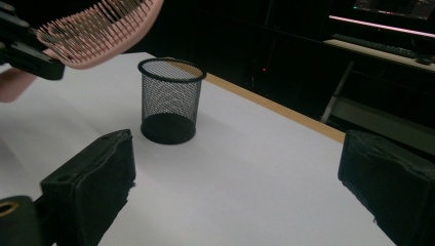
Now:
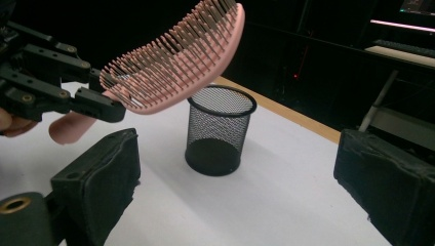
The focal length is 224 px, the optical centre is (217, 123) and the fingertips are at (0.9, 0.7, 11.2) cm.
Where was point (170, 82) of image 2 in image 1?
[104, 42]
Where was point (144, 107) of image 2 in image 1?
[79, 61]
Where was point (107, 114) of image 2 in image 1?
[45, 70]
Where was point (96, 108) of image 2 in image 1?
[33, 62]
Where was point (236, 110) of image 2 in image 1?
[187, 77]
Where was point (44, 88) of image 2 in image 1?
out of view
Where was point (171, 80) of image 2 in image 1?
[106, 40]
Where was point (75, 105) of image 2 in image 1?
[10, 57]
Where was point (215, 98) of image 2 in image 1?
[168, 69]
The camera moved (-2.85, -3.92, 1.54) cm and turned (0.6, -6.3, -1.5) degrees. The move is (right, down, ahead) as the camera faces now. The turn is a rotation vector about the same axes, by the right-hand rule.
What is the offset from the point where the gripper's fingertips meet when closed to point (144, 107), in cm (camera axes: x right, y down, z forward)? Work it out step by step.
In image 1: (79, 61)
Lens distortion: small
With the camera's turn undone = (79, 61) rotated by (-0.6, 6.3, 1.5) degrees = (113, 64)
Disparity in y = 64 - 107 = -43 px
Pixels from centre = 64 - 123 = -59 px
Depth = (focal length * move down - pixels from centre * move ahead) / disparity = (224 * (-3.92) - (-59) * 1.54) / (-43) = (-878.08 - (-90.86)) / (-43) = -787.22 / (-43) = 18.3 cm
Right of the camera = (x - centre x) * depth / focal length = (144 - 217) * 18.3 / 224 = -6.0 cm
Down from the camera = (y - centre y) * depth / focal length = (107 - 123) * 18.3 / 224 = -1.3 cm
Offset = (right, down, depth) - fingertips = (-6.0, -1.3, 18.3) - (0.9, 0.7, 11.2) = (-6.9, -2.0, 7.1) cm
If I closed now, would that point be between the fingertips? no
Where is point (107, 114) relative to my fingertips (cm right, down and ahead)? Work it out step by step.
In image 1: (45, 70)
Lens distortion: small
With the camera's turn undone = (45, 70) rotated by (-0.6, 6.3, 1.5) degrees = (83, 72)
Disparity in y = 72 - 114 = -42 px
Pixels from centre = 72 - 123 = -51 px
Depth = (focal length * move down - pixels from centre * move ahead) / disparity = (224 * (-3.92) - (-51) * 1.54) / (-42) = (-878.08 - (-78.54)) / (-42) = -799.54 / (-42) = 19.0 cm
Right of the camera = (x - centre x) * depth / focal length = (107 - 217) * 19.0 / 224 = -9.3 cm
Down from the camera = (y - centre y) * depth / focal length = (114 - 123) * 19.0 / 224 = -0.8 cm
Offset = (right, down, depth) - fingertips = (-9.3, -0.8, 19.0) - (0.9, 0.7, 11.2) = (-10.2, -1.5, 7.8) cm
If I closed now, would that point be between the fingertips? no
